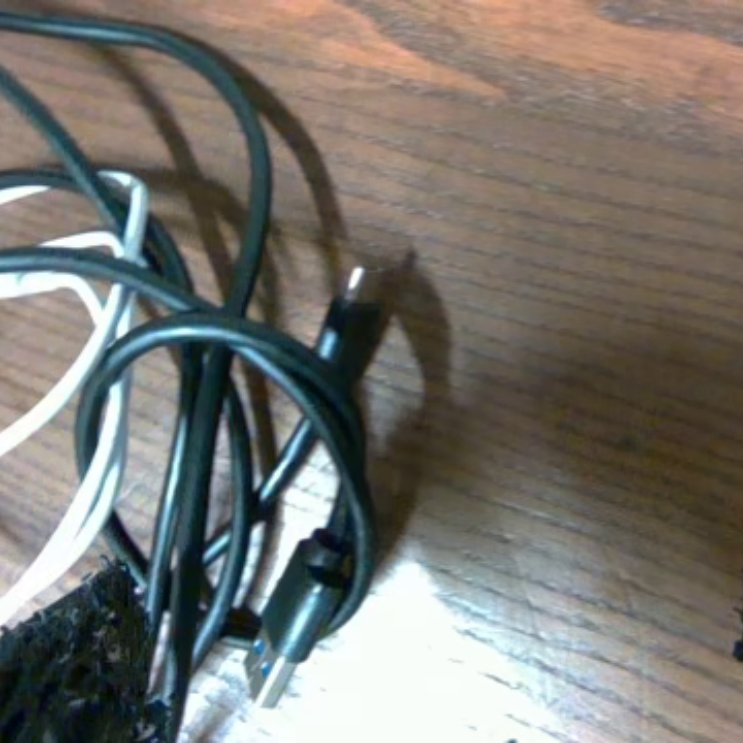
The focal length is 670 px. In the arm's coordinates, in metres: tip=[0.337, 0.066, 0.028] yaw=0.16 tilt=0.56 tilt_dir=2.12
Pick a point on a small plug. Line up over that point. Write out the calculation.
Small plug: pixel (310, 589)
Spot straight below the gripper: (468, 559)
Offset right in the picture ≈ -0.025 m
Offset up in the picture ≈ -0.003 m
Picture right, in the arm's axes = (cos(yaw), sin(yaw)) = (cos(0.16), sin(0.16)) = (0.987, 0.159)
Picture up, in the arm's axes = (-sin(yaw), cos(yaw)) = (-0.159, 0.987)
Move = offset right × picture right + offset up × picture up = -0.025 × (0.987, 0.159) + (-0.003) × (-0.159, 0.987) = (-0.024, -0.007) m
New position = tip + move = (0.337, 0.066) + (-0.024, -0.007) = (0.313, 0.059) m
Length of the move = √((-0.024)² + (-0.007)²) = 0.025 m
Lined up already (within 0.02 m)? 0.025 ≥ 0.02, so no
